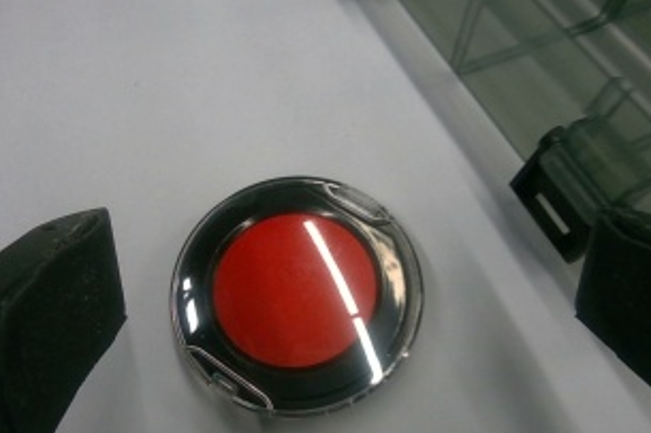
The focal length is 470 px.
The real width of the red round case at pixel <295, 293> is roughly 6.1 cm.
